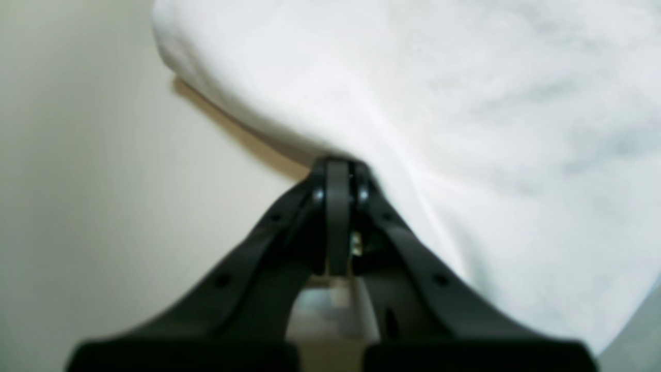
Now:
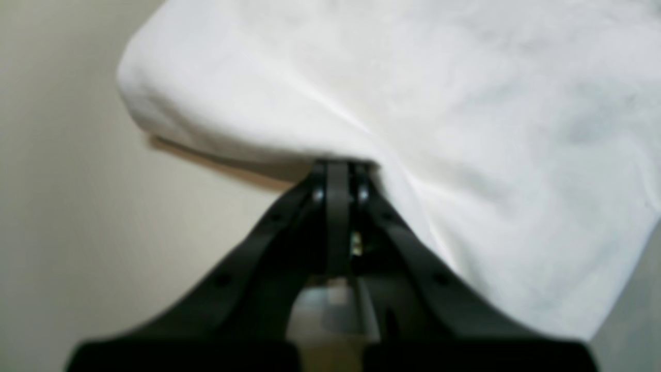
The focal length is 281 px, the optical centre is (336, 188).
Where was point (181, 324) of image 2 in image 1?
on the gripper
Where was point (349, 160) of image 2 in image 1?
moved
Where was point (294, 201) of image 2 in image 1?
on the gripper
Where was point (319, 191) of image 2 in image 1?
on the gripper
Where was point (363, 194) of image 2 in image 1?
on the gripper
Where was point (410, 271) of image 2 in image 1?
on the gripper
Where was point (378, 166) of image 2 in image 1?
moved
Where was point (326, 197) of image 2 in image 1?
on the gripper
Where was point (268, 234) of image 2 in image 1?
on the gripper
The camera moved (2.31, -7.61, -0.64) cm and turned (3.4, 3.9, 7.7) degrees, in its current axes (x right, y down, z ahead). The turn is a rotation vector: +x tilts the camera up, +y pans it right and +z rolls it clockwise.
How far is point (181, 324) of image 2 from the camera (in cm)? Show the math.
Match in image 1: it moves with the camera, so can't triangulate
Estimated depth ~ 5.1 cm
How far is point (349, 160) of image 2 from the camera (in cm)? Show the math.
Match in image 1: it moved, so can't triangulate
Estimated depth ~ 11.1 cm
